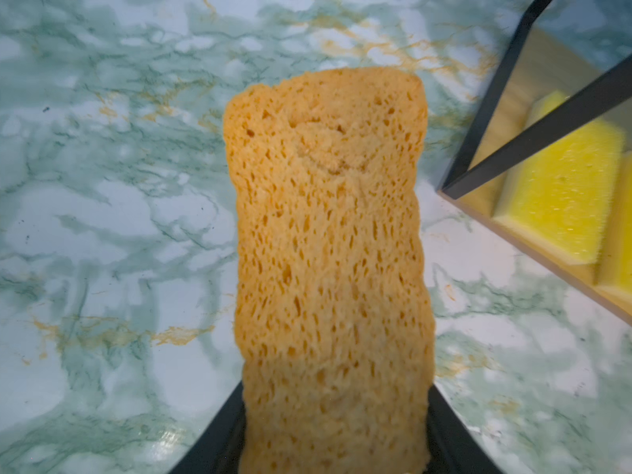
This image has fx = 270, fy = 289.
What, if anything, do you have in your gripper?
I'm holding a tan sponge.
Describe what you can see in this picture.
A tan, porous sponge is held up close over a green-and-white marbled surface, with yellow sponges on a wooden-based rack with dark bars at the right.
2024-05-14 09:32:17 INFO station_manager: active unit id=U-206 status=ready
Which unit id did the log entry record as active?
The log entry recorded U-206 as the active unit id.
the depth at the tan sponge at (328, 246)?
I'd say 7.0 centimetres.
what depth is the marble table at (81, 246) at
Looks like 18.8 centimetres.
